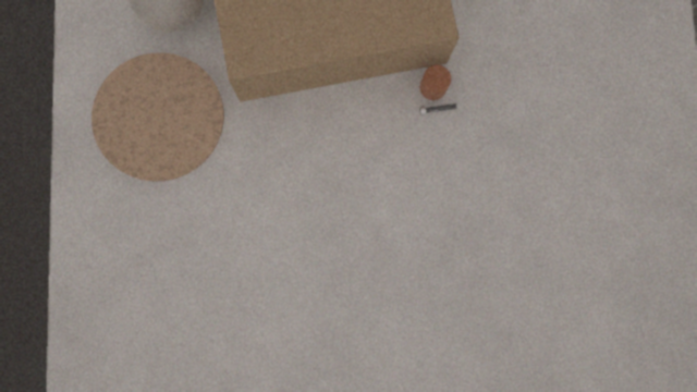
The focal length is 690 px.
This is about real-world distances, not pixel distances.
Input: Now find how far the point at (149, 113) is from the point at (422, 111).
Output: 21.3 cm
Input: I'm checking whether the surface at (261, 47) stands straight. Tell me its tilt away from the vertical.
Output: 90°
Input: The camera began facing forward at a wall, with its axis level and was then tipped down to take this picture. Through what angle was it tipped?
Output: 82°
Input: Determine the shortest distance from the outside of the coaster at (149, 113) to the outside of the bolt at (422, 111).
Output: 15.4 cm
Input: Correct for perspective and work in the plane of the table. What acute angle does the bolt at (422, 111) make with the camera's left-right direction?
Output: 8°
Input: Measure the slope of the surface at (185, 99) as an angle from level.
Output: 0°
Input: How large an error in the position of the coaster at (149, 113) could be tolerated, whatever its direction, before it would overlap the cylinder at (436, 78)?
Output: 15.6 cm
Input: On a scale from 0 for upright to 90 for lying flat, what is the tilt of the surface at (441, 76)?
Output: 90°
